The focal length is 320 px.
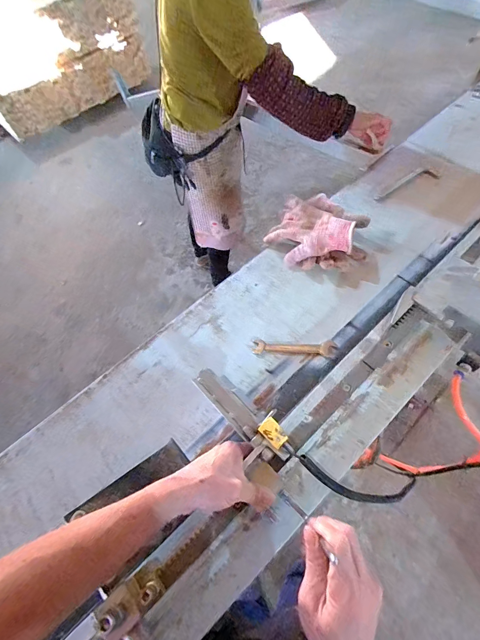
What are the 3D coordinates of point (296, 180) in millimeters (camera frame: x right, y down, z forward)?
(351, -867, 1986)

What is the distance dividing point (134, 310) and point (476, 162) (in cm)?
140.8

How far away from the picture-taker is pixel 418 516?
1127 mm

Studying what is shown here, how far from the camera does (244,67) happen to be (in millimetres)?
735

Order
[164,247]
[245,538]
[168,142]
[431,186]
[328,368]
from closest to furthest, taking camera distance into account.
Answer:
[245,538] → [328,368] → [431,186] → [168,142] → [164,247]

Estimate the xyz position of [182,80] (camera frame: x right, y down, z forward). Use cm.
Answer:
(-15.9, -65.7, 87.8)

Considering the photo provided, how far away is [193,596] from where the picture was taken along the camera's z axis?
1.389ft

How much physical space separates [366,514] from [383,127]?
1.275 meters

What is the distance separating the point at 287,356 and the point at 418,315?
224 millimetres

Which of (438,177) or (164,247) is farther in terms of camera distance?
(164,247)

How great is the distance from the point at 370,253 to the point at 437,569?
1131 mm

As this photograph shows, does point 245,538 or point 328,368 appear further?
point 328,368

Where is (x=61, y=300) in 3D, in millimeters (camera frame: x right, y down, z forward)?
(-952, -107, 1705)

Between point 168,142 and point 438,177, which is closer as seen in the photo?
point 438,177

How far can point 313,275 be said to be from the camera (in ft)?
2.122

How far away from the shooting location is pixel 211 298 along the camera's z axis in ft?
2.091

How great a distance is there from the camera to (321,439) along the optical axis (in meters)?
0.501

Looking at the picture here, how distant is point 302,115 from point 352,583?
0.878 meters

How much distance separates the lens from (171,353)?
58.4 cm

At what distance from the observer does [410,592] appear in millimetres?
1060

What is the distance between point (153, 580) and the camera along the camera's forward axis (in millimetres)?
376

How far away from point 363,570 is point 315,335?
1.149 ft

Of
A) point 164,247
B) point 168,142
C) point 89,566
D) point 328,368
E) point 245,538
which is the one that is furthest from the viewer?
point 164,247
